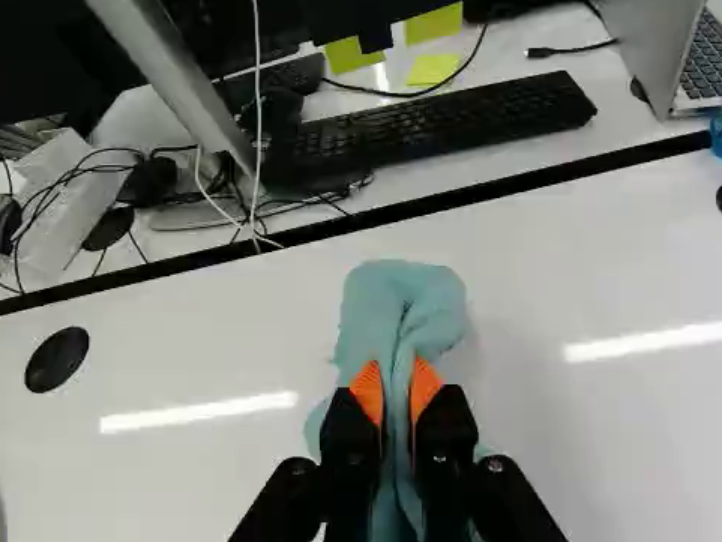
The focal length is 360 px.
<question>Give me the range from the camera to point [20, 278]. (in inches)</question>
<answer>Roughly 21.9 inches.</answer>
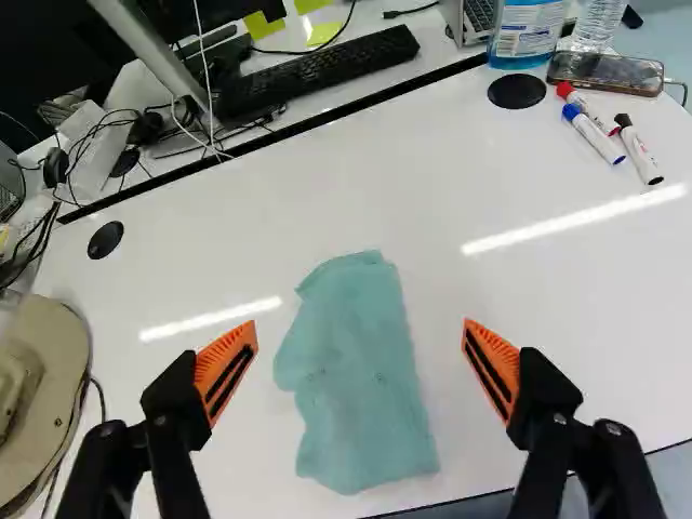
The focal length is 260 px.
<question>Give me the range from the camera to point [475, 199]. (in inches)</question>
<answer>Roughly 14.7 inches.</answer>
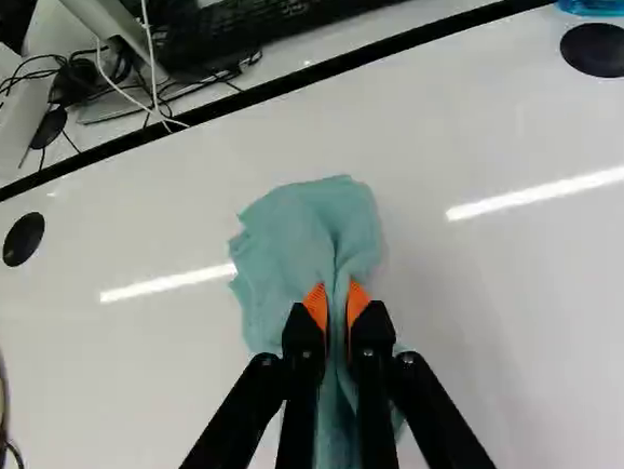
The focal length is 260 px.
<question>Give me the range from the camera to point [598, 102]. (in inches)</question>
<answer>Roughly 9.8 inches.</answer>
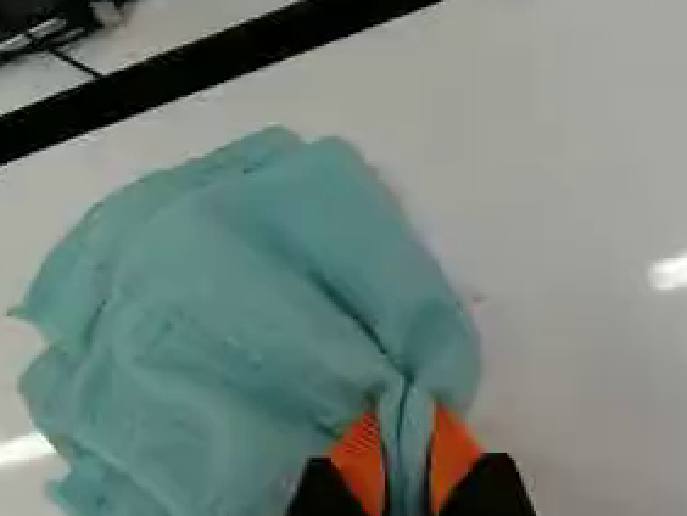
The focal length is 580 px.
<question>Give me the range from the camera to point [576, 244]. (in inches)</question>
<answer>Roughly 8.6 inches.</answer>
